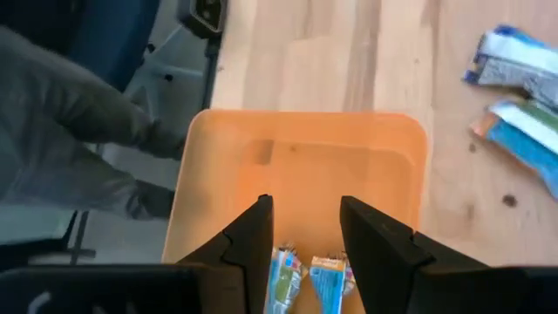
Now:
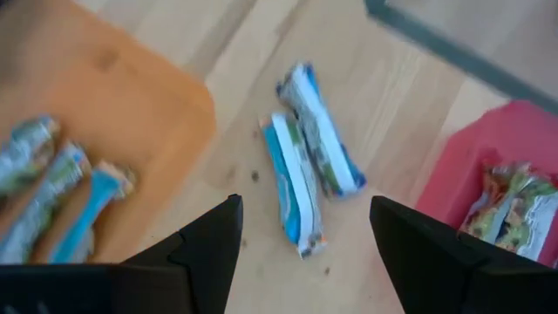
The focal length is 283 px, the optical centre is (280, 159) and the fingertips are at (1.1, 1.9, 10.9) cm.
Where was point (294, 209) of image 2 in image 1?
out of view
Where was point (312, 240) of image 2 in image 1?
out of view
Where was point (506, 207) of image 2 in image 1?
out of view
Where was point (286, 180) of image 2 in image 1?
out of view
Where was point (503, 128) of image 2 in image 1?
out of view
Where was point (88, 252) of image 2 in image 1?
out of view
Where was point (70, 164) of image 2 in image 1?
[284, 271]
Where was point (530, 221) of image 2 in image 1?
out of view
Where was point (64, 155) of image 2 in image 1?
[276, 264]
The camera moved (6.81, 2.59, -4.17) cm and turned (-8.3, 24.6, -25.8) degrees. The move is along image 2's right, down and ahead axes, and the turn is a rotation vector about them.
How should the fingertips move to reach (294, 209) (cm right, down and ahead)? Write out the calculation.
Match in image 1: out of view, so can't triangulate
Depth ≈ 24.8 cm
Right of the camera = (x − centre x) × depth / focal length = (294 − 280) × 24.8 / 283 = 1.2 cm
Down from the camera = (y − centre y) × depth / focal length = (209 − 159) × 24.8 / 283 = 4.4 cm
From the fingertips = (right, down, depth) − fingertips = (1.2, 4.4, 24.8) − (1.1, 1.9, 10.9) = (0.1, 2.5, 13.9) cm
Would closing now pinch that exact spot? no
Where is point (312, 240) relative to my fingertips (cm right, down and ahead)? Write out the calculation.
Match in image 1: out of view, so can't triangulate
Depth ≈ 25.4 cm
Right of the camera = (x − centre x) × depth / focal length = (312 − 280) × 25.4 / 283 = 2.9 cm
Down from the camera = (y − centre y) × depth / focal length = (240 − 159) × 25.4 / 283 = 7.3 cm
From the fingertips = (right, down, depth) − fingertips = (2.9, 7.3, 25.4) − (1.1, 1.9, 10.9) = (1.8, 5.4, 14.5) cm
Would closing now pinch that exact spot? no
